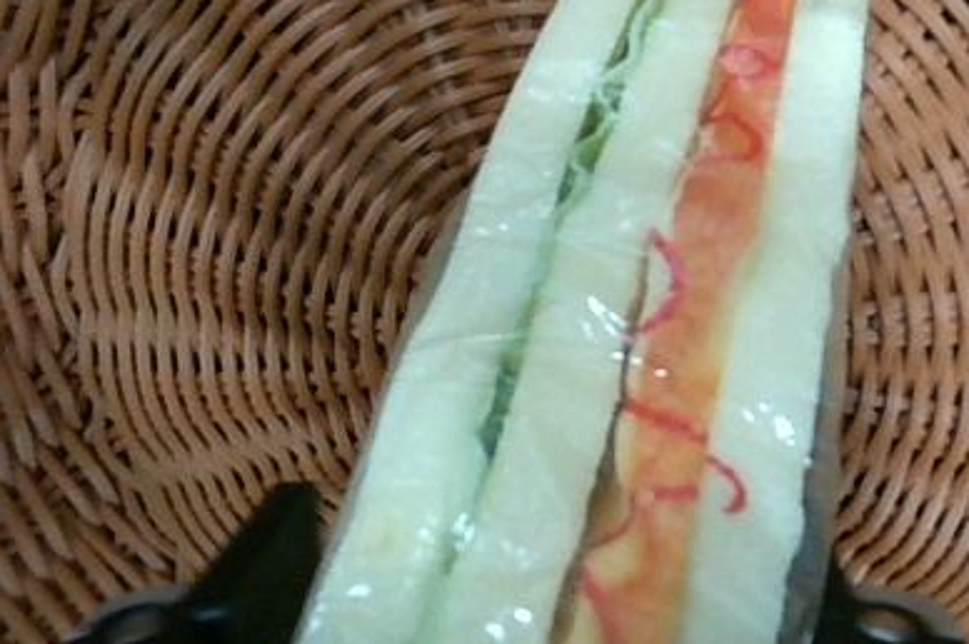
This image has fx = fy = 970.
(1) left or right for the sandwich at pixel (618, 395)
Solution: right
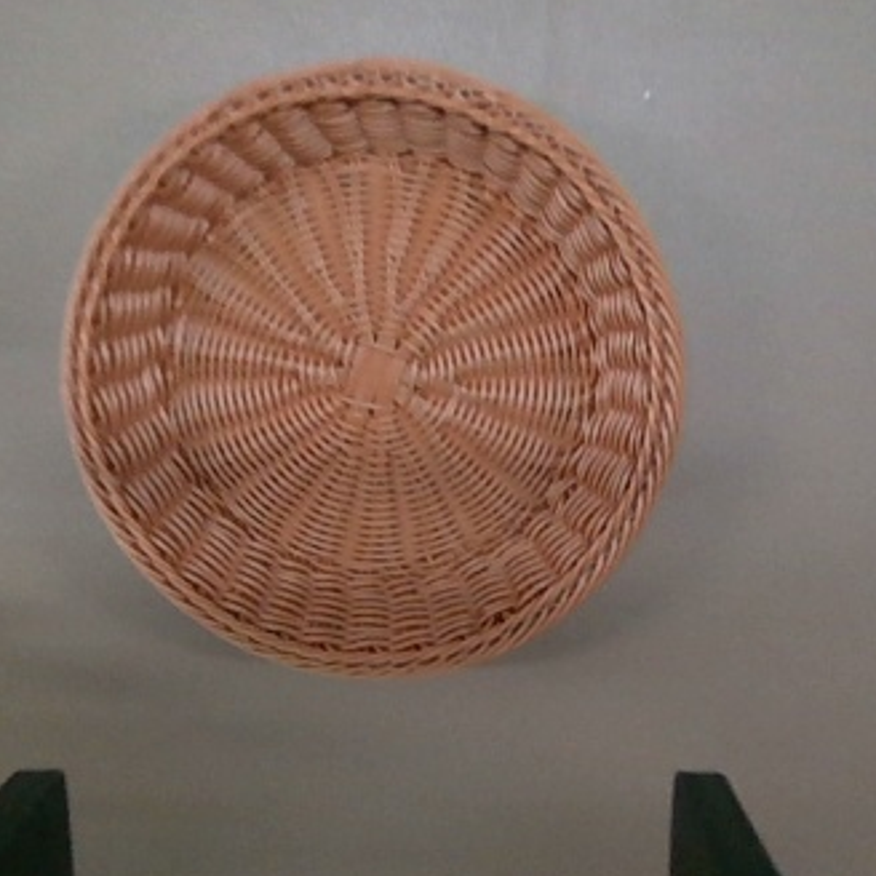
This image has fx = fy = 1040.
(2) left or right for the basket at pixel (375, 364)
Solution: left
